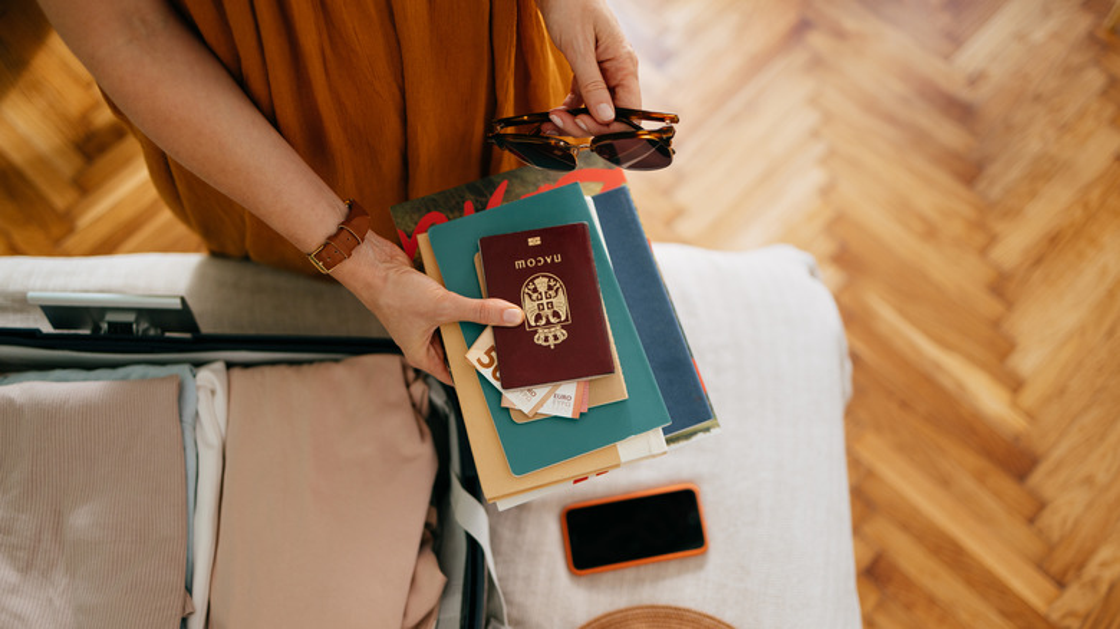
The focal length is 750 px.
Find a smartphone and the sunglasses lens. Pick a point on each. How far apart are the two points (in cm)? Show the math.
Smartphone: at (633, 529), depth ≈ 72.8 cm
Sunglasses lens: at (636, 154), depth ≈ 62.9 cm
Gap in the image plane ≈ 34.4 cm
Depth gap = 72.8 − 62.9 = 9.9 cm
Total distance = √(gap in the image plane² + depth gap²) = √(34.4² + 9.9²) = 35.8 cm
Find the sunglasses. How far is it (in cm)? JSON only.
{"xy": [602, 145], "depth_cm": 61.3}
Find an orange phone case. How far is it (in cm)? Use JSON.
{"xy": [631, 497], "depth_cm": 73.6}
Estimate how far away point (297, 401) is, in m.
0.652
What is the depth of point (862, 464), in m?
0.998
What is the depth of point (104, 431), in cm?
60.9
